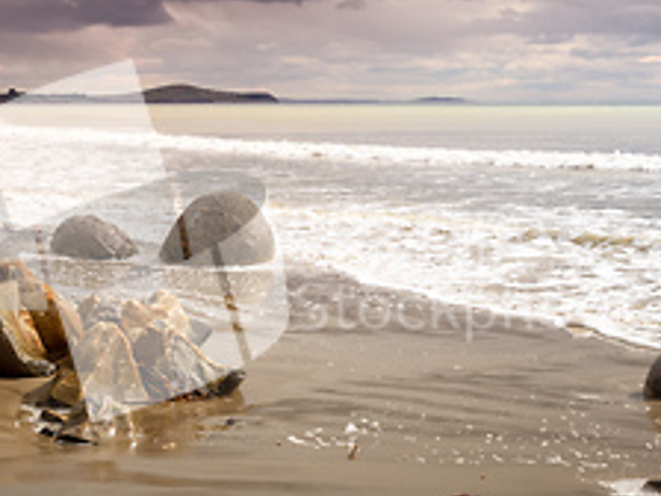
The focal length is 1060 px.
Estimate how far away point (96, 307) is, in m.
6.125
